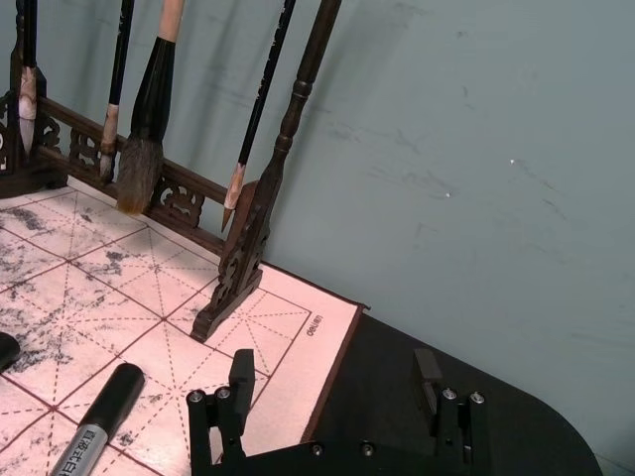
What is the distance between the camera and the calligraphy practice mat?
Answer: approximately 31 cm
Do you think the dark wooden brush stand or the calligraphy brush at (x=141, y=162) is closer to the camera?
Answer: the calligraphy brush
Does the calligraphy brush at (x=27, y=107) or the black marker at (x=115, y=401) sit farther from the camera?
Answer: the calligraphy brush
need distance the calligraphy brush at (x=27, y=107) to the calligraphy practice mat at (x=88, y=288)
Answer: approximately 16 cm
